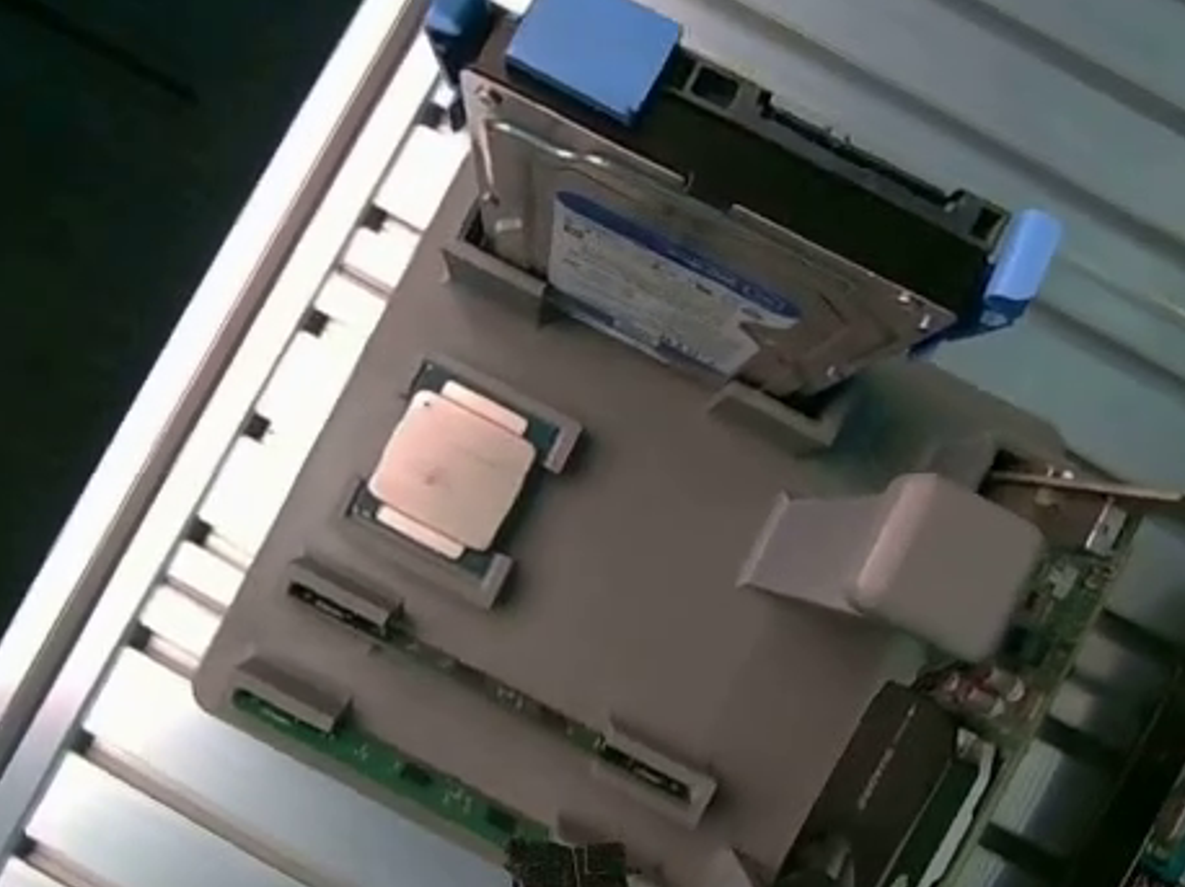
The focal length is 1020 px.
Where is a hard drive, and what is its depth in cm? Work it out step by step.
Location: (697, 221)
Edge pixels: (459, 84), (948, 338)
Span in the image = √((948 − 459)² + (338 − 84)²) = 551 px
Real span ≈ 10.5 cm
Distance from the camera = focal length × real span ÷ span in the image = 1020 × 10.5 ÷ 551 = 19.4 cm
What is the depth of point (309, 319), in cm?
34.4
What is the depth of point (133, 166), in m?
1.206
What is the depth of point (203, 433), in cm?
34.0
